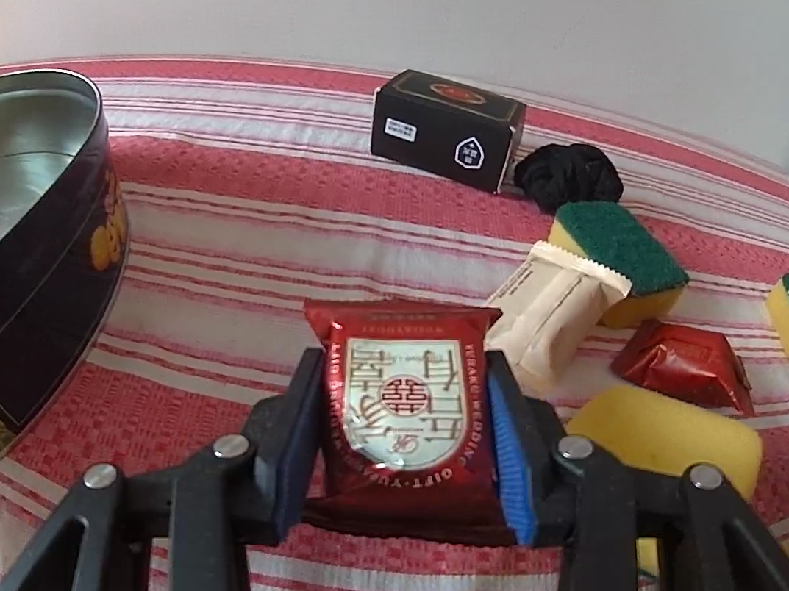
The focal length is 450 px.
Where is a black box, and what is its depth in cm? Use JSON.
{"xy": [445, 140], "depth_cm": 26.1}
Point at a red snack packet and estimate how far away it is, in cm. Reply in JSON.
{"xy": [405, 400], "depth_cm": 9.9}
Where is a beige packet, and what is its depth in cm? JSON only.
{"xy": [556, 316], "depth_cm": 16.9}
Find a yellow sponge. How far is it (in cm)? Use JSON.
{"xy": [666, 437], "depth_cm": 11.7}
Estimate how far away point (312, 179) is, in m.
0.257
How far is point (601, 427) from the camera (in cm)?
12.7
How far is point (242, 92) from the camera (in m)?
0.339
